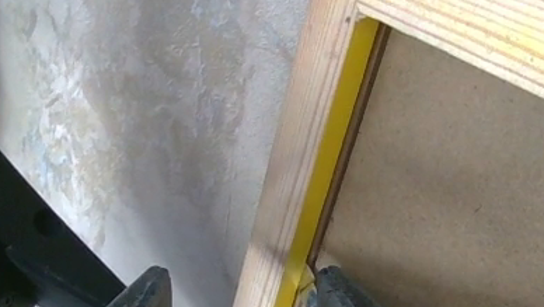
camera range to the point at (292, 227) (inches): 5.9
camera range to the point at (435, 13) (inches): 4.3
camera range to the point at (518, 275) (inches): 4.4
camera range to the point at (268, 125) (inches): 7.1
camera range to the point at (363, 213) (inches): 5.5
camera range to the point at (46, 220) (inches): 6.8
the point at (278, 233) depth (from camera) (inches): 6.0
Euclidean distance the point at (363, 213) to the point at (278, 233) (inches): 1.0
